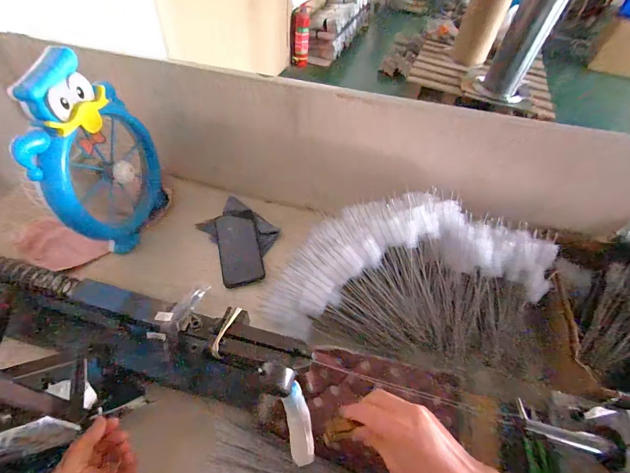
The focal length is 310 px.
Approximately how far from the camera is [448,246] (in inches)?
19.24

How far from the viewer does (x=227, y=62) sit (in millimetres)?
2386

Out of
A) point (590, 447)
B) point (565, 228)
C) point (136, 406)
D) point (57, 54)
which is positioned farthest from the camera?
point (565, 228)

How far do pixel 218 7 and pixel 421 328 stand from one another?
252.0 centimetres

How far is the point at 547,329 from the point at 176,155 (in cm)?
79.3

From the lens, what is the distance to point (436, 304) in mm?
498

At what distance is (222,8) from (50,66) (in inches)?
87.45

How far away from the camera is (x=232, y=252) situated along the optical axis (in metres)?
0.602

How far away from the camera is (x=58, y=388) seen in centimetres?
36.9

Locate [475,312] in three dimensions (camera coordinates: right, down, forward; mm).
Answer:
(258, 122, 501)

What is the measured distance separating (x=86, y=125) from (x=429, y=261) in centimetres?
56.1

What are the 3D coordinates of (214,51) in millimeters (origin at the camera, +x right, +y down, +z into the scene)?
(-729, -1347, 2265)

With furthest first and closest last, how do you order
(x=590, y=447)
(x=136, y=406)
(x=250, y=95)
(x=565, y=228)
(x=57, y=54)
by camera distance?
(x=565, y=228) > (x=250, y=95) > (x=57, y=54) > (x=136, y=406) > (x=590, y=447)

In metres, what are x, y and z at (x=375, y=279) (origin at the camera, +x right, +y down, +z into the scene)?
(0.093, 0.066, 0.480)

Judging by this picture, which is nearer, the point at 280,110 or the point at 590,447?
the point at 590,447

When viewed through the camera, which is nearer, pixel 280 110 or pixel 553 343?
pixel 553 343

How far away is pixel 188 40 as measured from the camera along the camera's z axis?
209.5 centimetres

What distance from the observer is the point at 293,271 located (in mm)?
502

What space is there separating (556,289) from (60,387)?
0.699 meters

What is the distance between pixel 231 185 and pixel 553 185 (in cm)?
70.6

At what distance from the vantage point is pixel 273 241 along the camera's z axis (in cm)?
62.5

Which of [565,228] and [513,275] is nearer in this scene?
[513,275]

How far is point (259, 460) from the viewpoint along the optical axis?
16.05 inches
